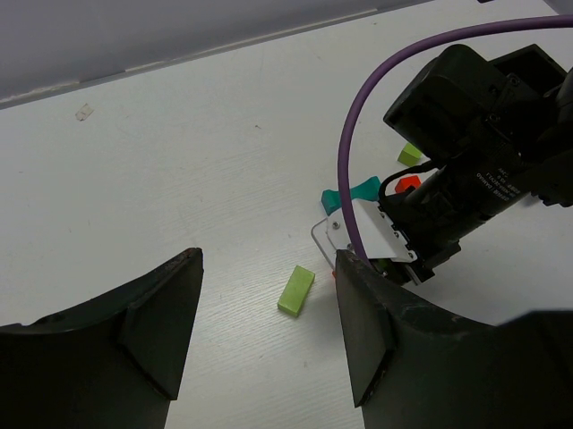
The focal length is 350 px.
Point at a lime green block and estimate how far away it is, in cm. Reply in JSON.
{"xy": [293, 297], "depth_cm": 38.6}
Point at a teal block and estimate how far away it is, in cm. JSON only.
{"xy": [367, 191], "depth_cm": 45.3}
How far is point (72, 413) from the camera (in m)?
0.065
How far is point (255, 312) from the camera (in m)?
0.404
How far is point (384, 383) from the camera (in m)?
0.077
